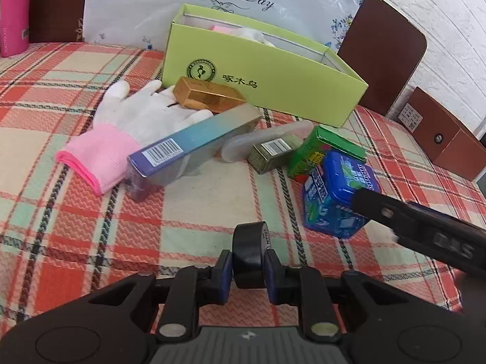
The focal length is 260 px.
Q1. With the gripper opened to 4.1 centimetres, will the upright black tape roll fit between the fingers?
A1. yes

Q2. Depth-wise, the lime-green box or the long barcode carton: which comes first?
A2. the long barcode carton

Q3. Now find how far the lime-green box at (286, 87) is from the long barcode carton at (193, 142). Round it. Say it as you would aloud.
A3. eighteen centimetres

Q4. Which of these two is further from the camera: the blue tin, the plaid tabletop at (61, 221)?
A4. the blue tin

